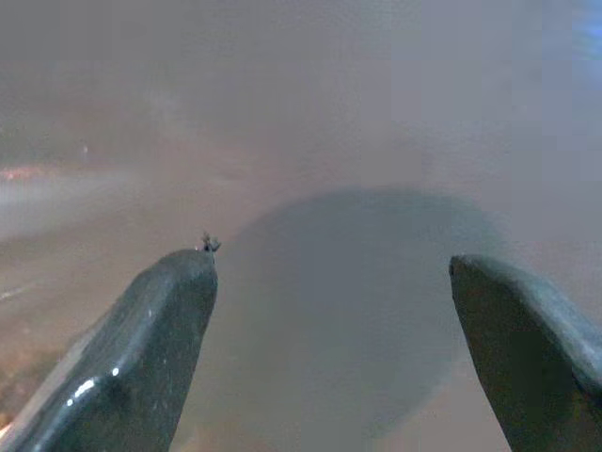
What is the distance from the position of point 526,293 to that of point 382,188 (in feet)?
0.375

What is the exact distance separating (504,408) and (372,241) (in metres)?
0.116

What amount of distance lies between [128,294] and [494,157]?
0.156m

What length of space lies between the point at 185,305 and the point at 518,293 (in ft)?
0.210

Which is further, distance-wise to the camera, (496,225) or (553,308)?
(496,225)

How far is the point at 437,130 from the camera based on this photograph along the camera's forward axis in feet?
0.555

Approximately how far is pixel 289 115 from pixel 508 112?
0.313 feet

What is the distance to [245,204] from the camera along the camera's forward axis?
20.1 cm

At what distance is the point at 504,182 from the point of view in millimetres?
170

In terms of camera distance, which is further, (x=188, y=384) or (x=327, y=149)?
(x=327, y=149)

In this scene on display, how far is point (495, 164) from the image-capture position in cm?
16.9

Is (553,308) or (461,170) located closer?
(553,308)

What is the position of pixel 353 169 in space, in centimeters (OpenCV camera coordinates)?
(2.3, -2.7, 18.2)

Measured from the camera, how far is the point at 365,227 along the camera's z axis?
188 mm

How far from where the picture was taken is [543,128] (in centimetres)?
16.1

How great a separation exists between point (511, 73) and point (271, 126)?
106mm

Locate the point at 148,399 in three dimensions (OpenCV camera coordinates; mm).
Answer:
(-26, 29, 64)

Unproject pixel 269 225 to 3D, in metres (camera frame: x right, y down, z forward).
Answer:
(-0.018, 0.000, 0.200)

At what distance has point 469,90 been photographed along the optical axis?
0.533 feet

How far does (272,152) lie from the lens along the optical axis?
190 mm

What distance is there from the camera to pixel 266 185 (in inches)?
7.69
